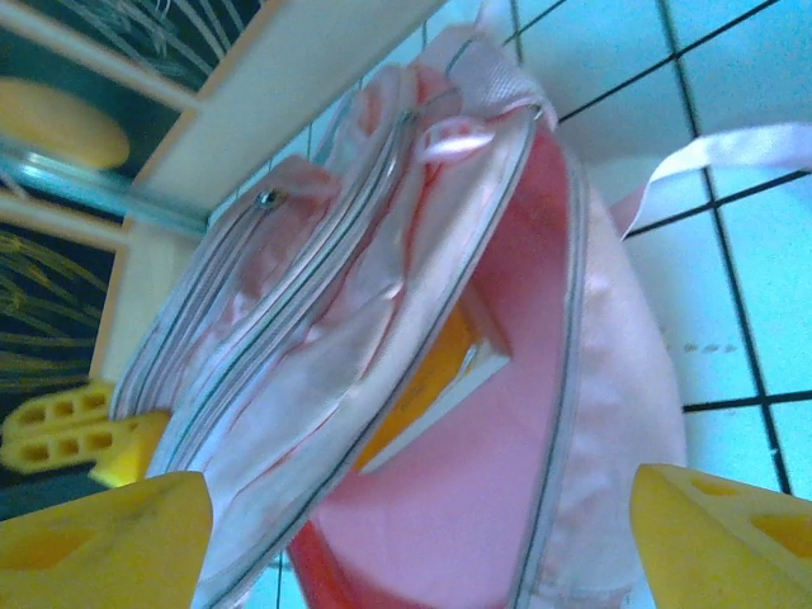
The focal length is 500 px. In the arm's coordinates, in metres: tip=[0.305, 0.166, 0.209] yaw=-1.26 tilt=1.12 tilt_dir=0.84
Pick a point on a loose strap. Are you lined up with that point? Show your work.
Loose strap: at (723, 157)
Where the gripper would land, going straight down: (743, 512)
Gap right in the picture ≈ 0.037 m (measured in the arm's xy plane; from this camera angle, the point appears left of the landing spot)
Gap up in the picture ≈ 0.168 m
Picture right, in the arm's axes = (cos(yaw), sin(yaw)) = (cos(-1.26), sin(-1.26)) = (0.306, -0.952)
Picture up, in the arm's axes = (-sin(yaw), cos(yaw)) = (0.952, 0.306)
Move = gap right × picture right + gap up × picture up = 0.037 × (0.306, -0.952) + 0.168 × (0.952, 0.306) = (0.171, 0.016) m
Goal = tip + move = (0.305, 0.166) + (0.171, 0.016) = (0.476, 0.182) m
Length of the move = √(0.171² + 0.016²) = 0.172 m
Lined up (within 0.02 m)? 0.172 ≥ 0.02, so no
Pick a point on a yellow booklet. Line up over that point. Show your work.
Yellow booklet: at (432, 382)
Where the gripper would land, going straight down: (743, 512)
Gap right in the picture ≈ -0.121 m
Gap up in the picture ≈ 0.074 m
Picture right, in the arm's axes = (cos(yaw), sin(yaw)) = (cos(-1.26), sin(-1.26)) = (0.306, -0.952)
Picture up, in the arm's axes = (-sin(yaw), cos(yaw)) = (0.952, 0.306)
Move = gap right × picture right + gap up × picture up = -0.121 × (0.306, -0.952) + 0.074 × (0.952, 0.306) = (0.033, 0.138) m
Goal = tip + move = (0.305, 0.166) + (0.033, 0.138) = (0.338, 0.304) m
Length of the move = √(0.033² + 0.138²) = 0.142 m
Lined up to begin with (within 0.02 m)? 0.142 ≥ 0.02, so no
